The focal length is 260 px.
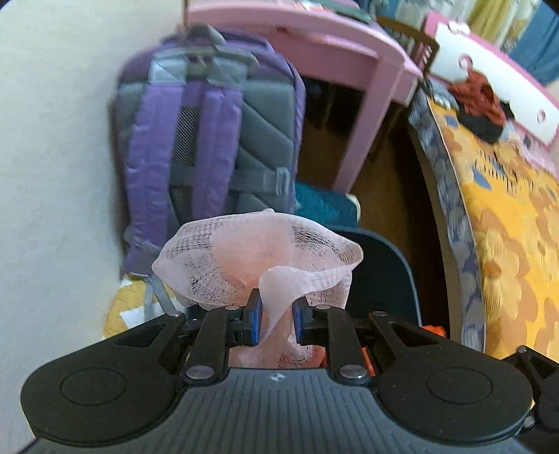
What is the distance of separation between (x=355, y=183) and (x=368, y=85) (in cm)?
77.1

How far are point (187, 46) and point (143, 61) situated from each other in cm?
6.7

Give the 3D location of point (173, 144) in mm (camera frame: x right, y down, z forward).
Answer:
(-144, -123, 330)

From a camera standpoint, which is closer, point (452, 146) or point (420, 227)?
point (452, 146)

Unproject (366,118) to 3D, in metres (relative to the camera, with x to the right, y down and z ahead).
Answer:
(0.217, -0.277, 0.564)

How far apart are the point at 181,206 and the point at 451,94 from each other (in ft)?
5.197

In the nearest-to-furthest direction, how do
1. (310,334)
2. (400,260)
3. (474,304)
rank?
(310,334) < (400,260) < (474,304)

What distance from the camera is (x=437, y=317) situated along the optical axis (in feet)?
3.013

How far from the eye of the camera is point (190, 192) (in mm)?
415

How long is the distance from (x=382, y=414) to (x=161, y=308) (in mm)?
511

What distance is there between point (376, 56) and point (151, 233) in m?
0.574

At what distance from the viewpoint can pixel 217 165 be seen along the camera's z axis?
0.352m

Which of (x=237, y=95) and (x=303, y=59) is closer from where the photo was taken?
(x=237, y=95)

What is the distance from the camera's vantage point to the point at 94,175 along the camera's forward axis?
0.357 m

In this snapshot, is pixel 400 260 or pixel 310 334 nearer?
pixel 310 334

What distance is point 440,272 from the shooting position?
1.037 m

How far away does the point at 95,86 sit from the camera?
0.284 meters

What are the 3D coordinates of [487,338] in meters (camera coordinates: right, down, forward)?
(0.605, 0.303, 0.517)

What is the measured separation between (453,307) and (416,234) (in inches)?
18.78

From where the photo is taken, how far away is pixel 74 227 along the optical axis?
0.330m

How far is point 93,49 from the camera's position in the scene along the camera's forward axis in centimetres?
24.0

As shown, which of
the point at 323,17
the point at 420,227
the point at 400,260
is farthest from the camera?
the point at 420,227

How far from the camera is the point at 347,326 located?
0.273 feet
